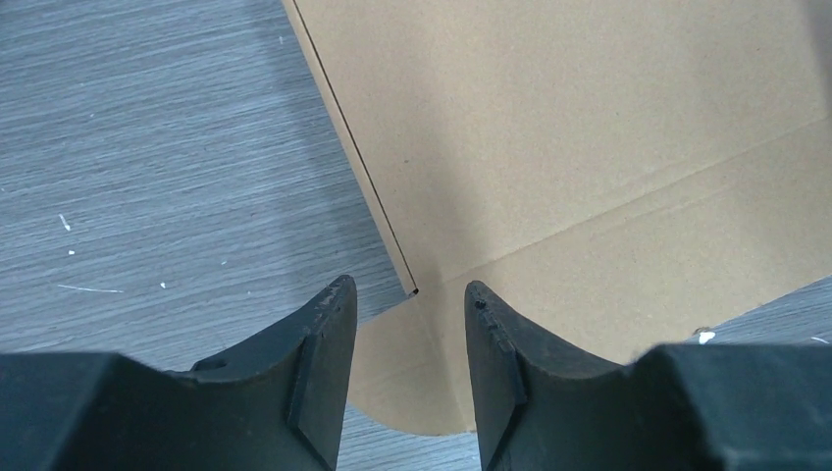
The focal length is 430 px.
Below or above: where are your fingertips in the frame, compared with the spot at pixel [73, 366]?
In the frame, the fingertips are above the spot at pixel [73, 366].
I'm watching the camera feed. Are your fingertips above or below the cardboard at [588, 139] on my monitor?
In the image, the fingertips are below the cardboard at [588, 139].
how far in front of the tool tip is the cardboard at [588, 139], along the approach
Along where the gripper points, the separation between its tips and the cardboard is 60 millimeters.
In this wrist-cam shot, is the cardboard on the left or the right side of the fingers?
To bring the tool in line with the cardboard, nudge it right.
